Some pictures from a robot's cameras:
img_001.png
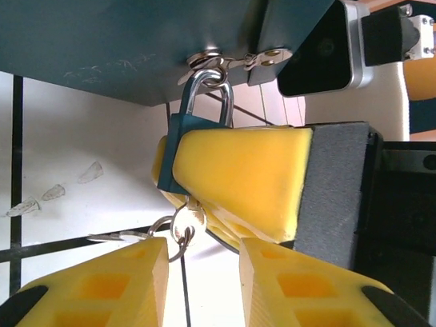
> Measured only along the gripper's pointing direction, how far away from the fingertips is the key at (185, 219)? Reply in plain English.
About 1.1 centimeters, forward only.
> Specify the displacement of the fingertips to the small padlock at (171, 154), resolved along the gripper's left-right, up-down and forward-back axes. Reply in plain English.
1.0 centimeters left, 2.5 centimeters up and 1.5 centimeters forward in the gripper frame.
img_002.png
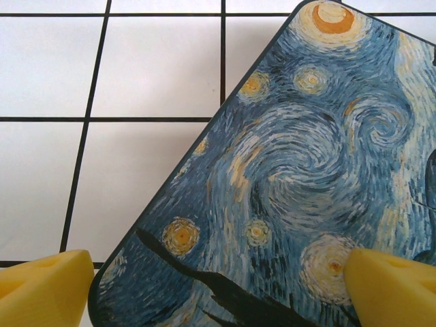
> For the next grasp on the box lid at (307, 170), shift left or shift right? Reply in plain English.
The answer is right.
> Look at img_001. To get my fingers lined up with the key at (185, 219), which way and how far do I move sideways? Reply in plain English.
0.6 centimeters left to line up with the key at (185, 219).
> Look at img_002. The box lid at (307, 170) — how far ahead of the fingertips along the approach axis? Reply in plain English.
Approx. 2.1 centimeters.
